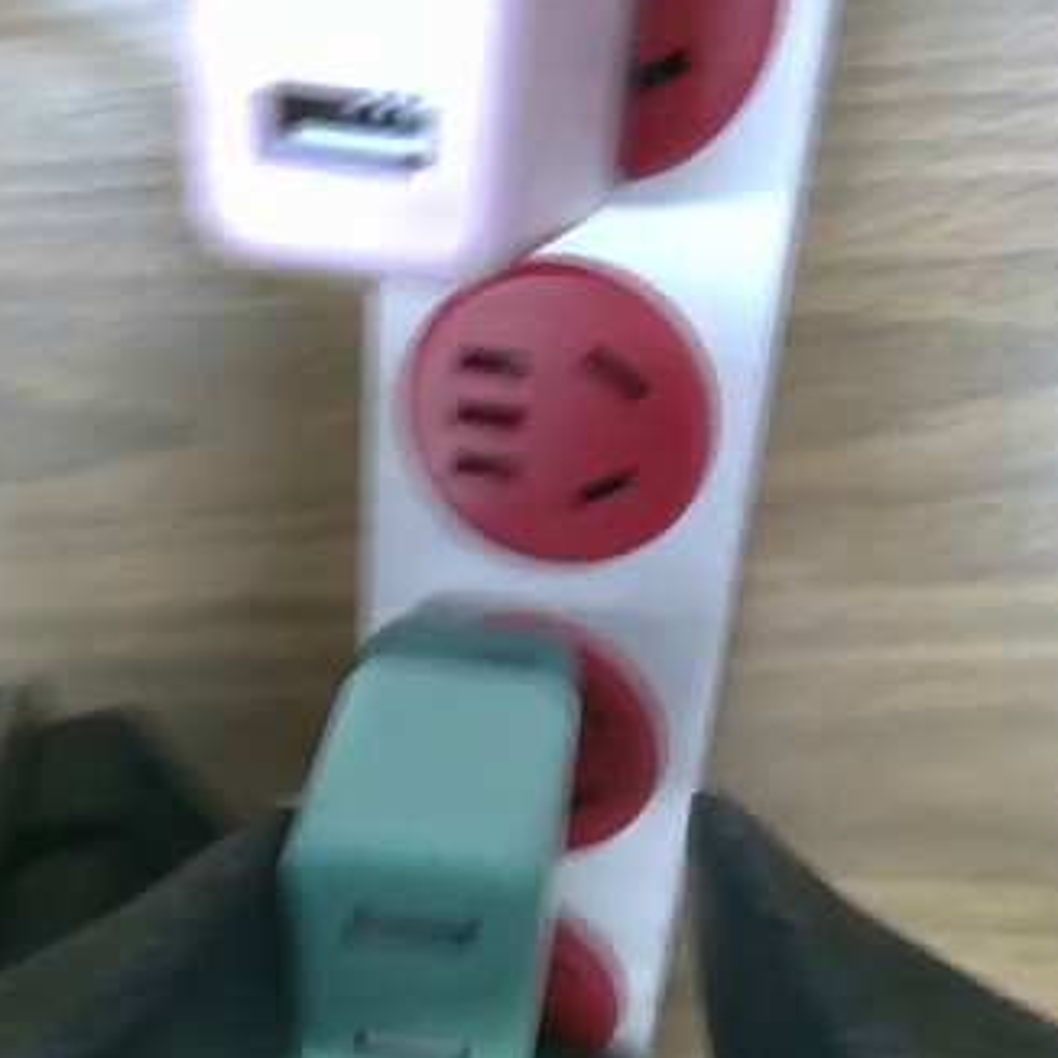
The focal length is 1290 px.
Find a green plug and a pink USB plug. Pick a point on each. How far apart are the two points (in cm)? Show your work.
Green plug: pixel (439, 796), depth ≈ 12.8 cm
Pink USB plug: pixel (410, 43), depth ≈ 8.9 cm
Gap across the image ≈ 5.6 cm
Depth gap = 12.8 - 8.9 = 3.9 cm
Distance = √(gap across the image² + depth gap²) = √(5.6² + 3.9²) = 6.8 cm
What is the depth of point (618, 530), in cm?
15.2
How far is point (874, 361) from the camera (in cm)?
16.4
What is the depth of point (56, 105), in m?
0.17
